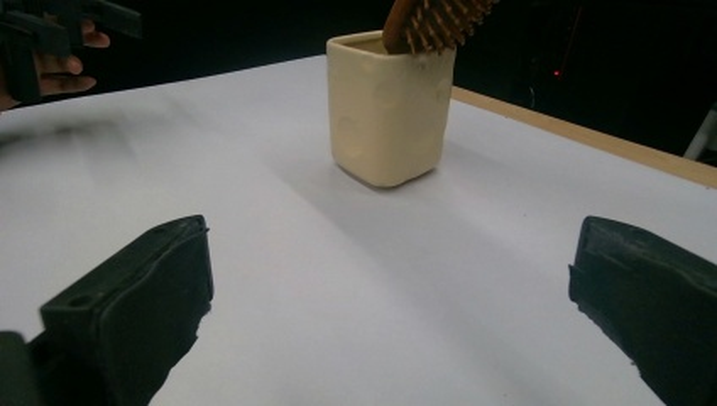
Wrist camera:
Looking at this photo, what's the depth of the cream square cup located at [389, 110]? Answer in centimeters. 26.6
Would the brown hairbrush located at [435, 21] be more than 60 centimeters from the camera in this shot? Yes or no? no
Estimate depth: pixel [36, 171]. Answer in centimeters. 34.1
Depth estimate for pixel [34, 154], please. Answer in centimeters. 36.8
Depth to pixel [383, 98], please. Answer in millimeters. 262
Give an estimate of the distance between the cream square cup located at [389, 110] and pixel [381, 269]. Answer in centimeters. 11.4
